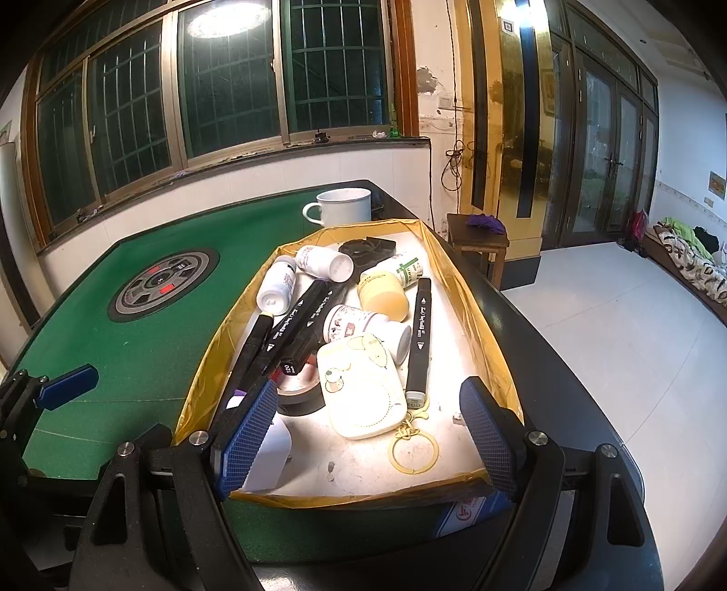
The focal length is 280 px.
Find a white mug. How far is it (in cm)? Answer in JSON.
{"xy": [343, 207], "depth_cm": 38.4}
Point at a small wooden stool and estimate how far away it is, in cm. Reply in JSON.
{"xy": [477, 237], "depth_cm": 111.3}
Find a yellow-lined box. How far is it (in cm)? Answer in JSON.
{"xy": [482, 318], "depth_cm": 15.5}
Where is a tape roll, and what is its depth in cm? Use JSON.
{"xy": [300, 396], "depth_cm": 16.9}
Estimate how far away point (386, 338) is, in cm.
18.0
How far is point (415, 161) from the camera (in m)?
1.40
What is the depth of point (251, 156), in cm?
118.1
